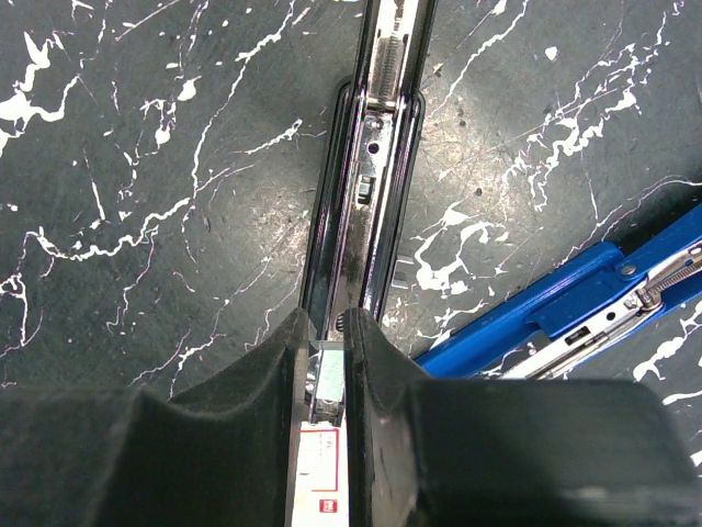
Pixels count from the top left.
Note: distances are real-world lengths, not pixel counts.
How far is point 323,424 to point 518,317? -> Straight-line distance, point 323,424 to point 518,317: 4.2 inches.
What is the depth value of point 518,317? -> Seen from the camera, point 518,317 lies at a depth of 7.8 inches.
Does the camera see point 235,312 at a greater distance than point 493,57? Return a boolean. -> true
